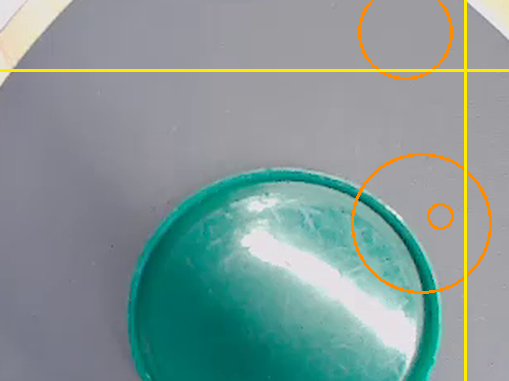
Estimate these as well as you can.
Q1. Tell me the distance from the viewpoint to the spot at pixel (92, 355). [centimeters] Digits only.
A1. 12.9

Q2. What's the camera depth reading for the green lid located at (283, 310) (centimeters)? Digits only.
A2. 12.3

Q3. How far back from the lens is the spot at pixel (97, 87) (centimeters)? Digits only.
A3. 14.1

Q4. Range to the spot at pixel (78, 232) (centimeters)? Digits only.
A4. 13.5

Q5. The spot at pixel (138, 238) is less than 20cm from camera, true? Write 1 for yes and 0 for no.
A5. 1

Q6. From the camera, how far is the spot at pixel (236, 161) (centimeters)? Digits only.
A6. 13.4

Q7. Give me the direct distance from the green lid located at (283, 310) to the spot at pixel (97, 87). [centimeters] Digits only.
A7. 9.2

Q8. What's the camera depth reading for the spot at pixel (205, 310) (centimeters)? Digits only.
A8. 12.5

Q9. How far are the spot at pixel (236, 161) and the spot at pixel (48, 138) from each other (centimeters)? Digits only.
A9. 6.9

